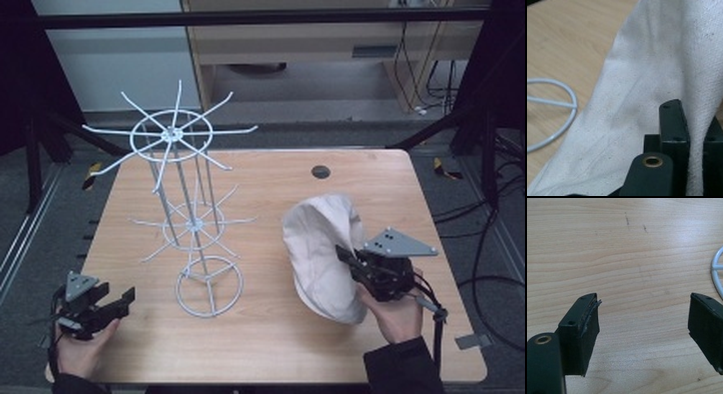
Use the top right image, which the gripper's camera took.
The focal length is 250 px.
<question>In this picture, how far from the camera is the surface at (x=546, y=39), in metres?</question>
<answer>That's 0.497 m.</answer>
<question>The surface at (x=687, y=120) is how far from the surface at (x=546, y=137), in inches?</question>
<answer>Around 10.4 in, point to point.</answer>
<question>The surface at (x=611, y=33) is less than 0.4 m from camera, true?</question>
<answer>No</answer>
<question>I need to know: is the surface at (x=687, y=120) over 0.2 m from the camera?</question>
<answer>No</answer>
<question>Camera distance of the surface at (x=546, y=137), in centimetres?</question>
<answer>The depth is 32.4 cm.</answer>
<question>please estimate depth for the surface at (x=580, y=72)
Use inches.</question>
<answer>Somewhere near 16.2 in.</answer>
